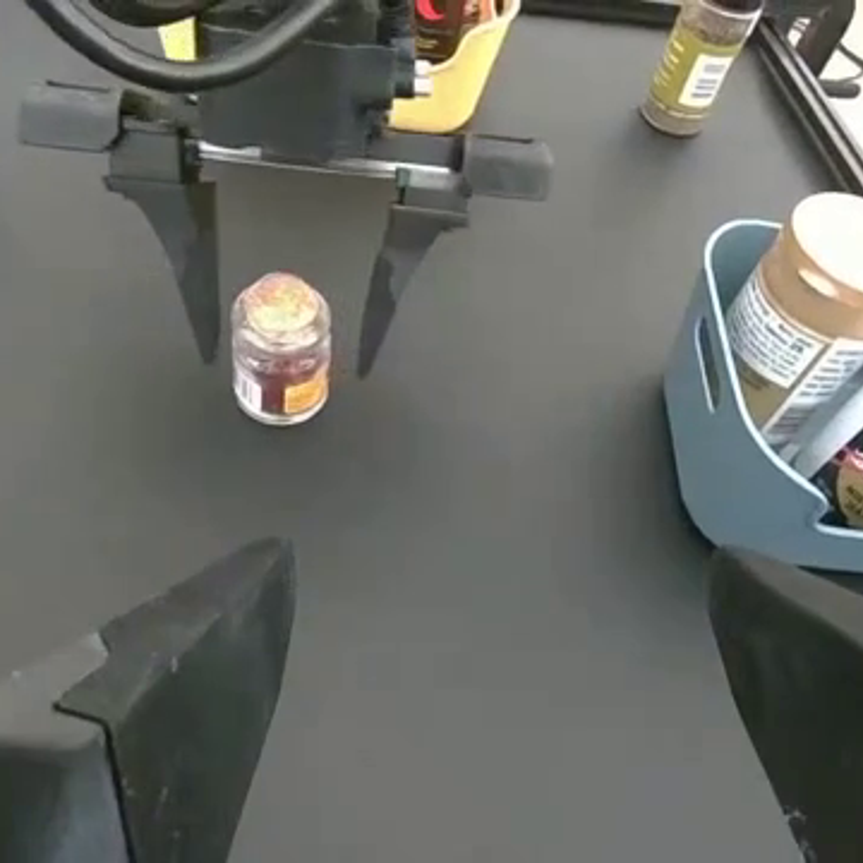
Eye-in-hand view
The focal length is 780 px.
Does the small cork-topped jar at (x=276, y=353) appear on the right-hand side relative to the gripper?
no
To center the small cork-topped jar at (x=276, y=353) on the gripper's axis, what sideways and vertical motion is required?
7.4cm left; 2.1cm down
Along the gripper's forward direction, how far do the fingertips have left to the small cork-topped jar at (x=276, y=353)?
19.9cm
